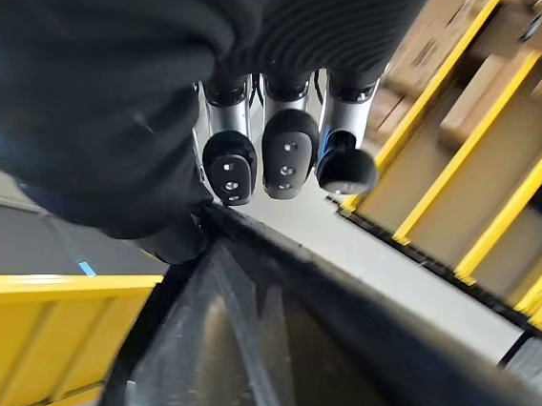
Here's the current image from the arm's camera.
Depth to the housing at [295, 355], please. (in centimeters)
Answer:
6.5 cm.
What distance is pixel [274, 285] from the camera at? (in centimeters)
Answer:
7.4 cm.
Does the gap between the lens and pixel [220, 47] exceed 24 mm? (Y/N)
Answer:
Y.
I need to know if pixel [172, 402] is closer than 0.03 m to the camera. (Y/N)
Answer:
N.
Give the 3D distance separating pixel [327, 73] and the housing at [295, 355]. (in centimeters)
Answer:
9.4 cm.
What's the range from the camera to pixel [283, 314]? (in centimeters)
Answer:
7.0 cm.
